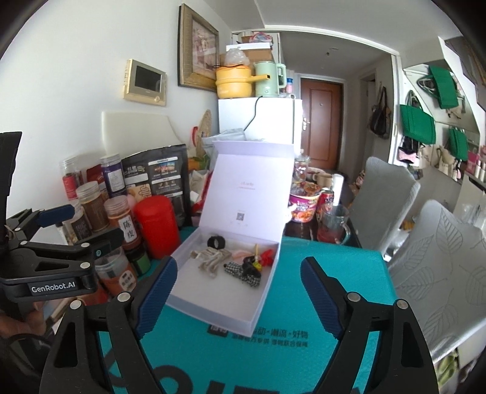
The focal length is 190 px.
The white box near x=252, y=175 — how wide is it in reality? Approx. 216 millimetres.
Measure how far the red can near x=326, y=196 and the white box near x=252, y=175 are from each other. Approx. 305 millimetres.
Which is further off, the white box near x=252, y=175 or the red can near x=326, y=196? The red can.
